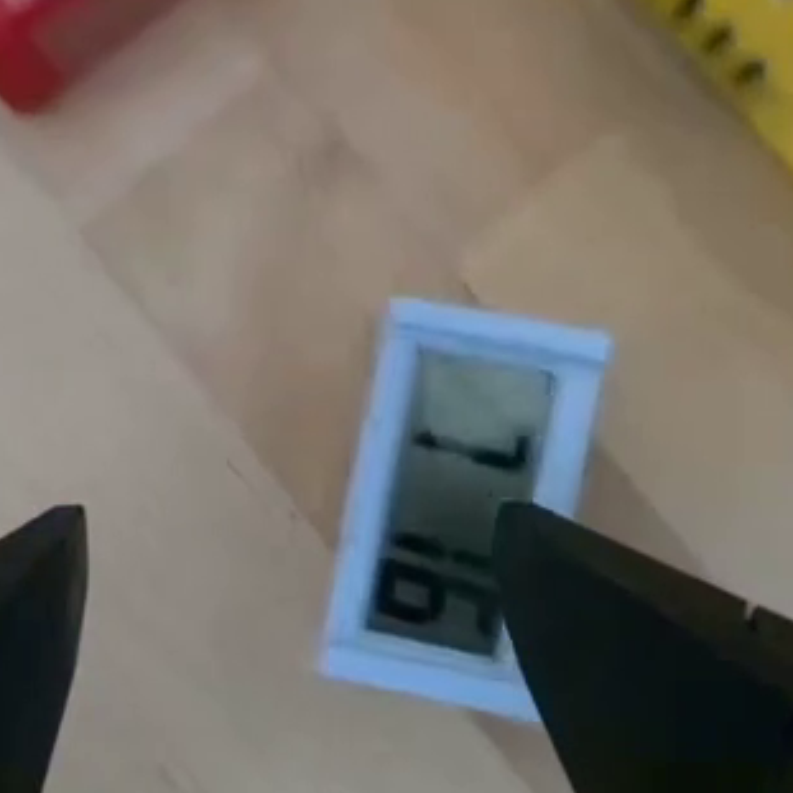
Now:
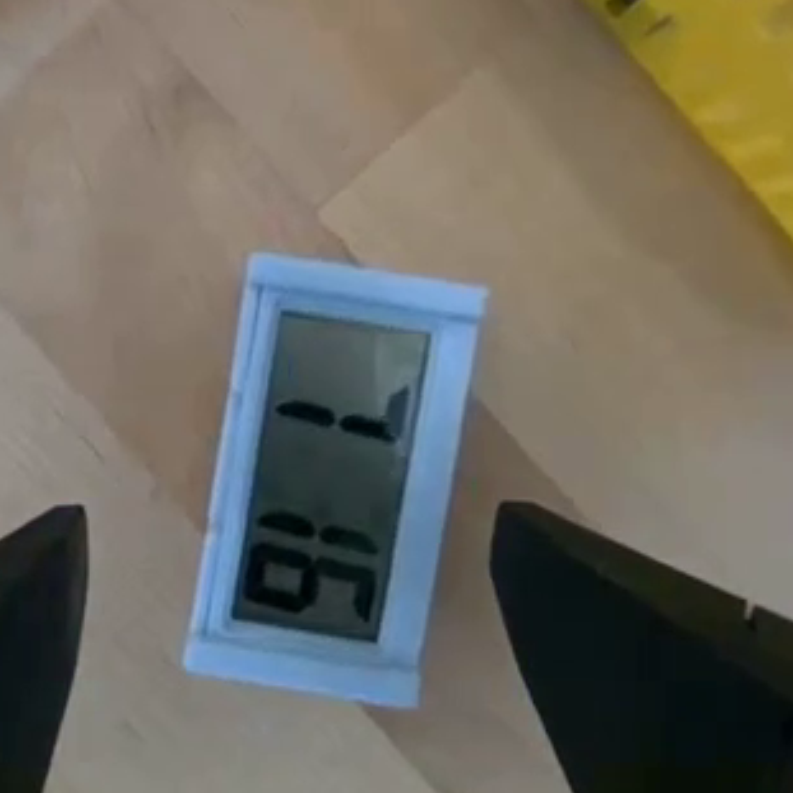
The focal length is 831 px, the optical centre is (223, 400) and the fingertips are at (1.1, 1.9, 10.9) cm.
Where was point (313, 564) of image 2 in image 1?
[441, 583]
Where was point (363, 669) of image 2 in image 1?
[477, 679]
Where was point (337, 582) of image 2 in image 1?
[462, 600]
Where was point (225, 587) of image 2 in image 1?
[359, 600]
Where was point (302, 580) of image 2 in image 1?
[430, 597]
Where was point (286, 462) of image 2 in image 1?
[420, 489]
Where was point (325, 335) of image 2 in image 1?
[459, 373]
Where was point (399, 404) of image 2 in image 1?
[525, 439]
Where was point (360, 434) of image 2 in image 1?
[489, 466]
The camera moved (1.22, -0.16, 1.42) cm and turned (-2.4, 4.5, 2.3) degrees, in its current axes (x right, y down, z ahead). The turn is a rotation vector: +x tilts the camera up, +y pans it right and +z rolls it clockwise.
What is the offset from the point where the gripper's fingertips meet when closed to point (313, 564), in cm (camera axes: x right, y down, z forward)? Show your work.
Same point in image 1: (441, 583)
Lens distortion: small
Without the rotation = (441, 583) rotated by (2.4, -4.5, -2.3) degrees = (377, 537)
Shift in x = 377 - 313 = 64 px
Pixels from centre = 377 - 223 = 154 px
Depth = (focal length × move right - pixels from centre × move ahead) / shift = (831 × 1.22 - 154 × 1.42) / 64 = (1013.82 - 218.68) / 64 = 795.14 / 64 = 12.4 cm
Right of the camera = (x - centre x) × depth / focal length = (313 - 223) × 12.4 / 831 = 1.3 cm
Down from the camera = (y - centre y) × depth / focal length = (564 - 400) × 12.4 / 831 = 2.4 cm
Offset = (right, down, depth) - fingertips = (1.3, 2.4, 12.4) - (1.1, 1.9, 10.9) = (0.2, 0.5, 1.5) cm
Between the fingers? maybe
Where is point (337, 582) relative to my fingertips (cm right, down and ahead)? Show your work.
Same point in image 1: (462, 600)
Lens distortion: small
Without the rotation = (462, 600) rotated by (2.4, -4.5, -2.3) degrees = (398, 552)
Shift in x = 398 - 337 = 61 px
Pixels from centre = 398 - 223 = 175 px
Depth = (focal length × move right - pixels from centre × move ahead) / shift = (831 × 1.22 - 175 × 1.42) / 61 = (1013.82 - 248.5) / 61 = 765.32 / 61 = 12.5 cm
Right of the camera = (x - centre x) × depth / focal length = (337 - 223) × 12.5 / 831 = 1.7 cm
Down from the camera = (y - centre y) × depth / focal length = (582 - 400) × 12.5 / 831 = 2.7 cm
Offset = (right, down, depth) - fingertips = (1.7, 2.7, 12.5) - (1.1, 1.9, 10.9) = (0.6, 0.8, 1.6) cm
Between the fingers? maybe
